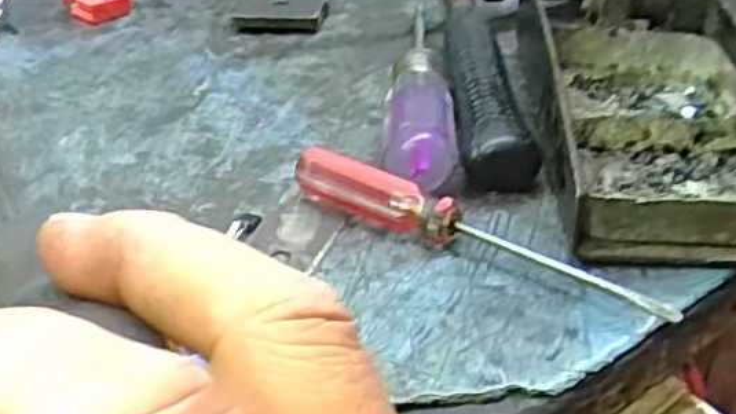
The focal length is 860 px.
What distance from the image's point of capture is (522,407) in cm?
19.9

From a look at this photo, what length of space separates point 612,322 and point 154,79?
8.86 inches

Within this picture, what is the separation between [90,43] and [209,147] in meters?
0.127

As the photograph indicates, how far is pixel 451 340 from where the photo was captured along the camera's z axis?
0.215 meters

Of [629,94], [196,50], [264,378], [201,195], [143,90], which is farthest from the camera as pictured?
[196,50]

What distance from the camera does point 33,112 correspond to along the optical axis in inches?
13.22

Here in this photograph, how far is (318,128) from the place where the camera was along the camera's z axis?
320mm

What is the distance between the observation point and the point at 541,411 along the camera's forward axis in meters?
0.200

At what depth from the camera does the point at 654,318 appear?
222 mm

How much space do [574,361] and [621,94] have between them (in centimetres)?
13.5

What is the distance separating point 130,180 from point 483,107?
0.121m

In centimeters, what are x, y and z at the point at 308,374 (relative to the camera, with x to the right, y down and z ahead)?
(-0.8, 2.4, 12.3)

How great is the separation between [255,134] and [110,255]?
0.179 m

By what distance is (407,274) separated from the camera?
240 mm

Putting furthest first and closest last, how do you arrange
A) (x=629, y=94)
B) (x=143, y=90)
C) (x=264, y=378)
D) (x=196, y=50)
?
(x=196, y=50), (x=143, y=90), (x=629, y=94), (x=264, y=378)

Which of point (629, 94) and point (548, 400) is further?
point (629, 94)

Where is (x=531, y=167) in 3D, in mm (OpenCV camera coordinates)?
(51, -13, 272)

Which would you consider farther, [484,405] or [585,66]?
[585,66]

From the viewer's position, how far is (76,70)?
372 millimetres

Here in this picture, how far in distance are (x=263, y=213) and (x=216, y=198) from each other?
1.9 centimetres

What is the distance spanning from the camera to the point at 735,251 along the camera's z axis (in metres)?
0.238

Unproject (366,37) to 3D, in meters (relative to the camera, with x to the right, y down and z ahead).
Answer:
(-0.001, -0.077, 0.394)

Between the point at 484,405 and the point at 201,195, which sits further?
the point at 201,195
